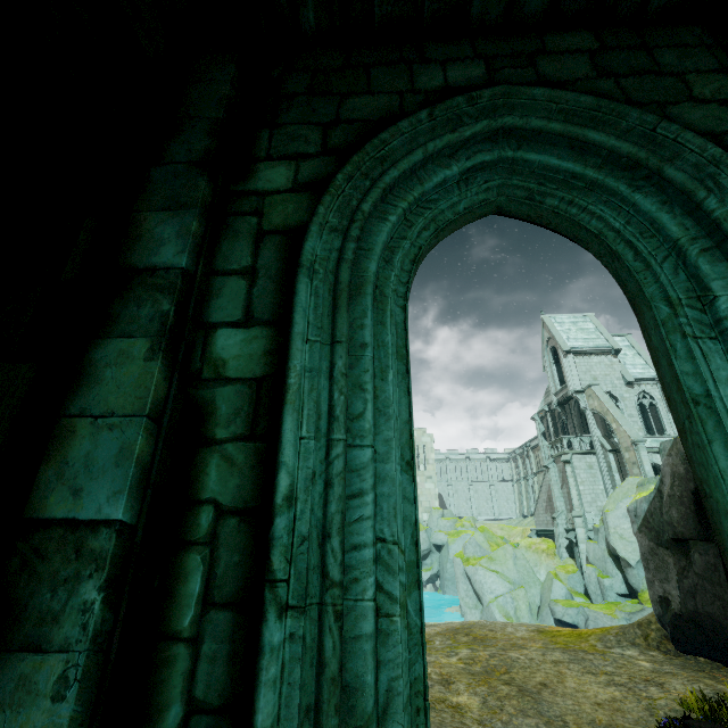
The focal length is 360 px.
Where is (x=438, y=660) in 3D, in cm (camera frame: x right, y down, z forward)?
(178, 707, 868)

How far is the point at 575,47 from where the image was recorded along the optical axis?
2.38 meters

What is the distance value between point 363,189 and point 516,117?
104 cm

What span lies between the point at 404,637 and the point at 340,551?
1.44 ft

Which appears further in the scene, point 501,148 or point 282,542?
point 501,148

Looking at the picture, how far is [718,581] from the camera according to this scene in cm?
806

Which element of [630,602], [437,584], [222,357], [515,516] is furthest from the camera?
[515,516]

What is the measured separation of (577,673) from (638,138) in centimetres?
1075

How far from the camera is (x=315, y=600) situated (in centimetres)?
122

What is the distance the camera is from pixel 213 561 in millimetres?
1253

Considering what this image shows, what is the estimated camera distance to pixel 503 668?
27.5 feet

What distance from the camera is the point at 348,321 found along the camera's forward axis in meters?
1.66

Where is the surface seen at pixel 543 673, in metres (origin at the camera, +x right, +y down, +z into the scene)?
(3.97, 6.87, 8.06)

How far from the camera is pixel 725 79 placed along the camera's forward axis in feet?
7.14

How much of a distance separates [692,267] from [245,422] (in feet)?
7.55

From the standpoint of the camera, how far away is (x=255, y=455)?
1392 millimetres

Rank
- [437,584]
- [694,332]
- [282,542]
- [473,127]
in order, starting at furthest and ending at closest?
1. [437,584]
2. [473,127]
3. [694,332]
4. [282,542]

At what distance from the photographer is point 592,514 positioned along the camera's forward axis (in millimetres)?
30250

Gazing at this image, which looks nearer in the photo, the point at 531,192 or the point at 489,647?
the point at 531,192

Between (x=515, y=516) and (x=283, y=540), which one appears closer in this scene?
(x=283, y=540)

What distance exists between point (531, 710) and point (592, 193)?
28.3 ft

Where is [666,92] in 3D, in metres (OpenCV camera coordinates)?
(1.78, -1.60, 2.14)

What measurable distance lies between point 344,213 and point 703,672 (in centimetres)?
1216
